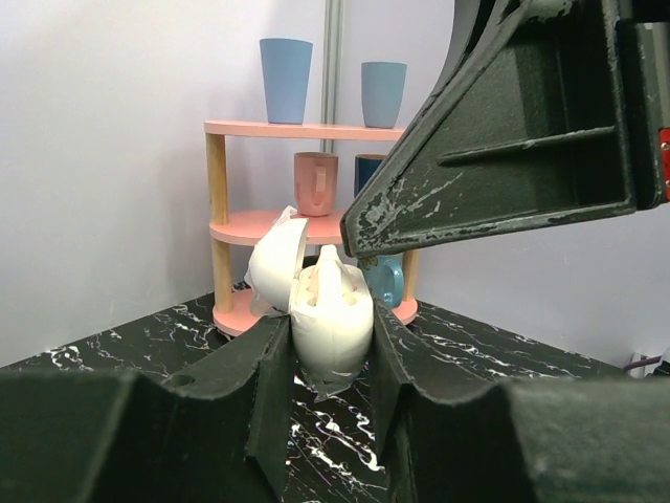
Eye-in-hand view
[request] Answer this for the image: the protruding earbud at pixel (330, 275) closer to the camera than the point at (364, 90)?
[reply] Yep.
[request] Please report the distance between the lens and the point at (24, 29). Measure in inches.
[reply] Roughly 20.8 inches.
[request] What distance is the point at (140, 266) from the camera at? Measure in inches.
[reply] Roughly 29.4 inches.
[request] How much more distant from the viewpoint is the point at (96, 213) than the point at (486, 125)? Measure in inches.
[reply] Roughly 21.5 inches.
[request] what depth is the point at (422, 394) at
Measure in inches.
[reply] Roughly 2.5 inches.
[request] What's the distance from my viewpoint to the point at (455, 296)? Measure in inches.
[reply] Roughly 36.0 inches.
